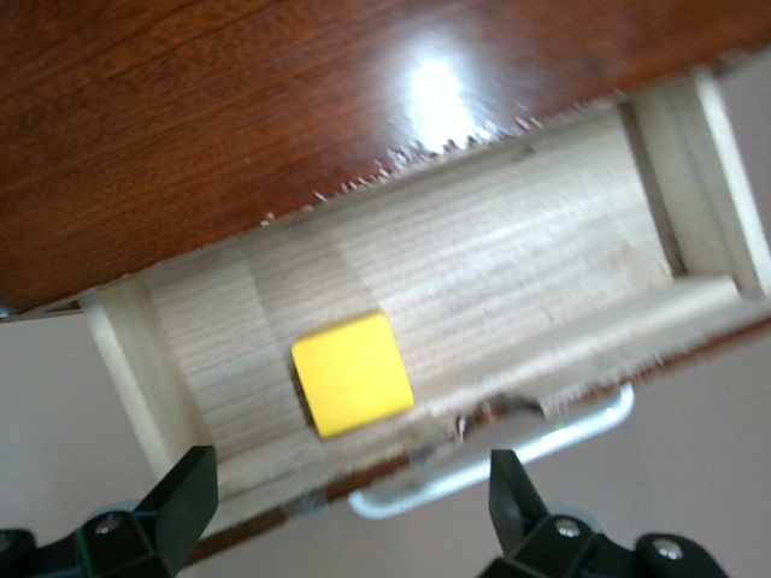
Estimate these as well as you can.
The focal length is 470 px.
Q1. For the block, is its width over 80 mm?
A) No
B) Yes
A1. A) No

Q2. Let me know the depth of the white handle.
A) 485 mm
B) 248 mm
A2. B) 248 mm

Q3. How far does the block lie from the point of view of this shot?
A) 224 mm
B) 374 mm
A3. A) 224 mm

